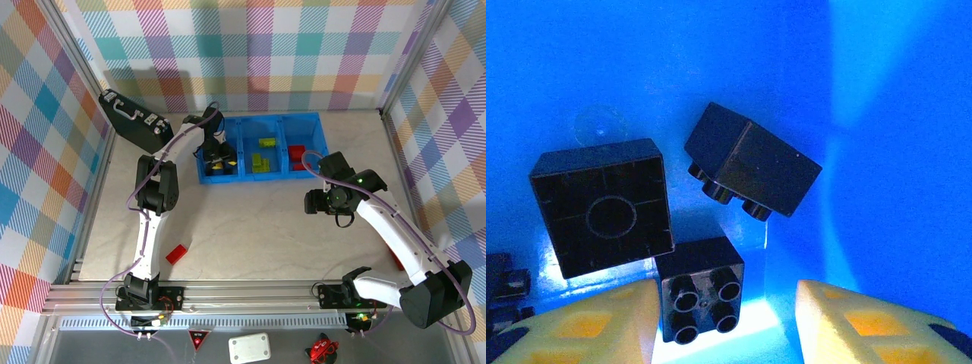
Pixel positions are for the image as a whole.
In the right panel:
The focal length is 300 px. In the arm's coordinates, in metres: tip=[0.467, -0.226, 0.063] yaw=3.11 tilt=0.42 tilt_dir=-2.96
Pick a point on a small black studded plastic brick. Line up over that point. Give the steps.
Small black studded plastic brick: at (703, 292)
Where the gripper would land: (710, 268)
Offset right in the image: about -0.003 m
Offset up in the image: about -0.009 m
Image right, in the arm's axes = (cos(yaw), sin(yaw)) = (cos(3.11), sin(3.11)) = (-1.000, 0.032)
Image up, in the arm's axes = (-sin(yaw), cos(yaw)) = (-0.032, -1.000)
Move = offset right * image right + offset up * image up = -0.003 * (-1.000, 0.032) + (-0.009) * (-0.032, -1.000) = (0.003, 0.009) m
Goal = tip + move = (0.467, -0.226) + (0.003, 0.009) = (0.470, -0.217) m
Length of the move = sqrt(0.003^2 + 0.009^2) = 0.009 m
Already lined up (within 0.02 m)? 0.009 < 0.02, so yes
